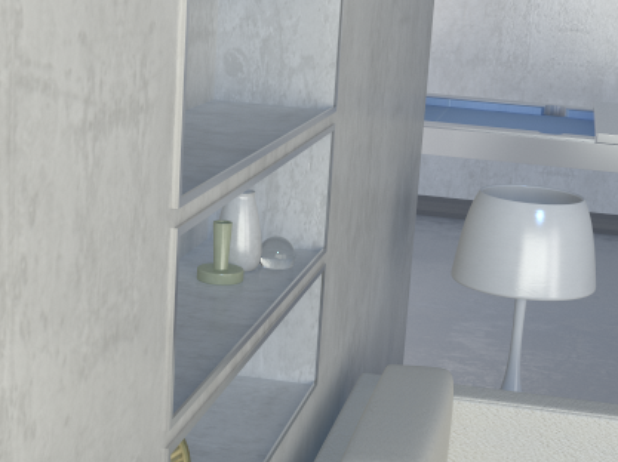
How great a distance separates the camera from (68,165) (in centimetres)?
109

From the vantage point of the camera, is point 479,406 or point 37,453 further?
point 479,406

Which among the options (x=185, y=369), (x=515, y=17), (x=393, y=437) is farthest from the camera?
(x=515, y=17)

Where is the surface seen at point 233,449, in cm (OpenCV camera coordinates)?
(-12, 34, 207)

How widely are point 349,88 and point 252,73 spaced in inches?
8.3

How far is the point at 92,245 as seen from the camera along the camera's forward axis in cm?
116

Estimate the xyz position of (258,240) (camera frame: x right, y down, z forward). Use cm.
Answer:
(-8, 2, 216)

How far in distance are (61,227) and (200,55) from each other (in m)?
1.17

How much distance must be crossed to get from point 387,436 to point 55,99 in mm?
1337

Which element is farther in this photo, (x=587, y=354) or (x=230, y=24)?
(x=587, y=354)

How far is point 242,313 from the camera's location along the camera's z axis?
192 cm

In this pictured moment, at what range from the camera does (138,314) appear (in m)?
1.31

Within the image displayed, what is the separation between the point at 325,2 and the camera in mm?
2251

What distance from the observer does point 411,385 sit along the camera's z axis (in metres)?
2.52

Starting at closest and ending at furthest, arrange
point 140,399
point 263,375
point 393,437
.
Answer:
point 140,399, point 393,437, point 263,375

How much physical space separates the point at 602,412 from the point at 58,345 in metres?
1.75

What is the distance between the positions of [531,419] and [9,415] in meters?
1.79

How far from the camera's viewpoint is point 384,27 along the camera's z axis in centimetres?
279

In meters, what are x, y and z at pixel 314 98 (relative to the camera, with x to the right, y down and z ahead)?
(0.01, -0.23, 2.29)

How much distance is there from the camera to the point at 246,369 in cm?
241

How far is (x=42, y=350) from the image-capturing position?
1.07 metres

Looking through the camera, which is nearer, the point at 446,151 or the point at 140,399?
the point at 140,399

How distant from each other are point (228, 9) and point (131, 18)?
110cm
